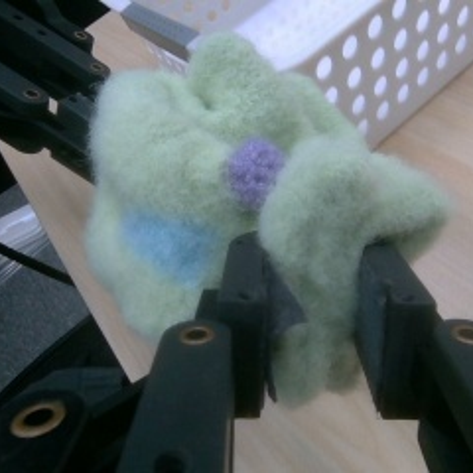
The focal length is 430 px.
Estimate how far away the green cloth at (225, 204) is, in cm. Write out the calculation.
Physical size ≈ 6.9 cm
Endpoints: (90, 129), (355, 277)
Apparent size = √((355 − 90)² + (277 − 129)²) = 304 px
Distance = focal length × physical size / apparent size = 430 × 6.9 / 304 = 9.8 cm
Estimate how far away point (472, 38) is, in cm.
23.0
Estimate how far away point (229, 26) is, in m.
0.35
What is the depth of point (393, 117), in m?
0.23
